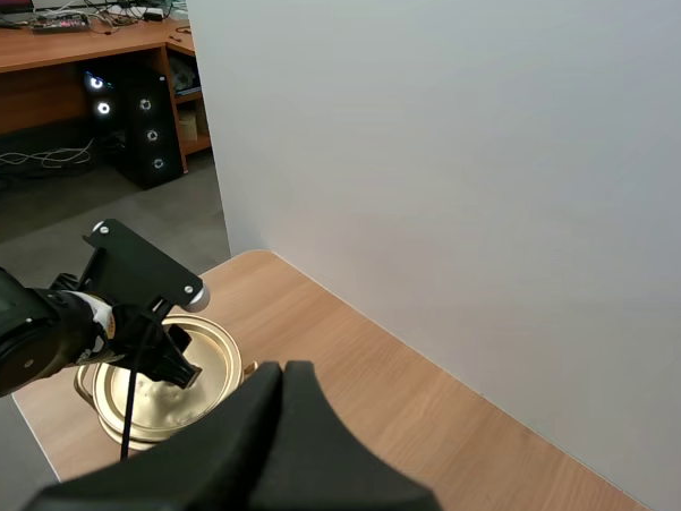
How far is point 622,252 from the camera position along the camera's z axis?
393 mm

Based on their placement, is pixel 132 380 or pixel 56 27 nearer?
pixel 132 380

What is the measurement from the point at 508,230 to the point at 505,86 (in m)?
0.14

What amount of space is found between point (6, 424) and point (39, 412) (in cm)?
98.2

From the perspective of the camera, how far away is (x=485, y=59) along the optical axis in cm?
39.9

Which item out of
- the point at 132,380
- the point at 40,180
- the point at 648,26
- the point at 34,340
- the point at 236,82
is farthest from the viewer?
the point at 40,180

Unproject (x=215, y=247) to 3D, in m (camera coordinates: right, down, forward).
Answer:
(-0.550, -0.035, 1.934)

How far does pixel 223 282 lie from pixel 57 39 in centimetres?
195.4

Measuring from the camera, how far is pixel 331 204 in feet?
2.12

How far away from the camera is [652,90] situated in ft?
1.07

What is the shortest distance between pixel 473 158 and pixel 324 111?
21.2 cm

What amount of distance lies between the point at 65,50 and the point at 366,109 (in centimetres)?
195.4

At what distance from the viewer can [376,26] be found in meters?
0.46

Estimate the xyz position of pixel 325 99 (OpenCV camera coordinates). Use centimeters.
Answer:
(-1.9, -19.8, 55.5)

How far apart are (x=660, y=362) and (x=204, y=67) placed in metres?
0.72

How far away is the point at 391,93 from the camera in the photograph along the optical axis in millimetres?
484

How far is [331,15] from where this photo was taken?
19.33 inches

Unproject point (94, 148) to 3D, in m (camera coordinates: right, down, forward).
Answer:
(-1.437, -0.624, 2.537)

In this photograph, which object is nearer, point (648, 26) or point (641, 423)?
point (648, 26)

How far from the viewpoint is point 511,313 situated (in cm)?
51.1

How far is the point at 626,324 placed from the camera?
1.383 feet

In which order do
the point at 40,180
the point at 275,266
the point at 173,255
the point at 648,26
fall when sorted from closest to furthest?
1. the point at 648,26
2. the point at 275,266
3. the point at 173,255
4. the point at 40,180

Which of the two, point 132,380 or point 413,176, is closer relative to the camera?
point 132,380
